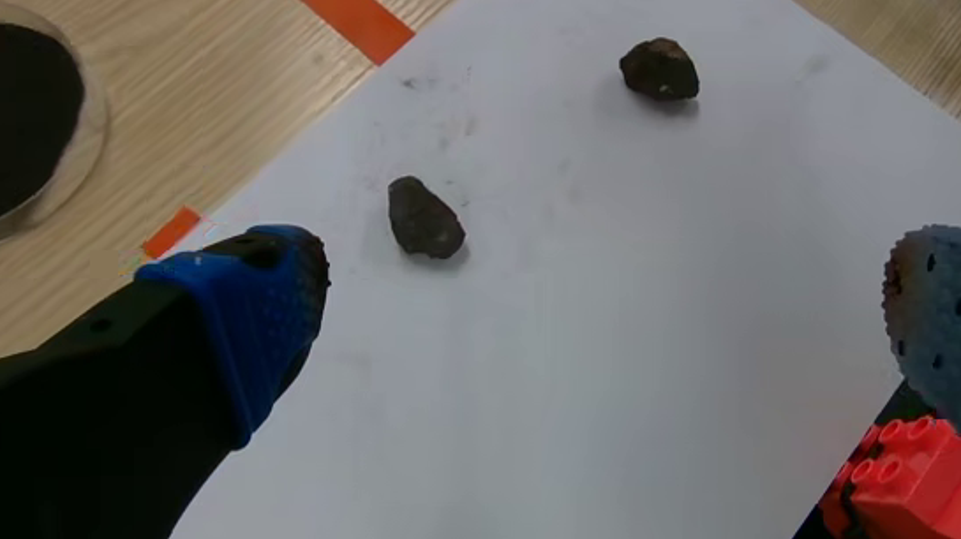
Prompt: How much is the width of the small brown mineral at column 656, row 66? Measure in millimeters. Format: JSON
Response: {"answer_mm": 24}

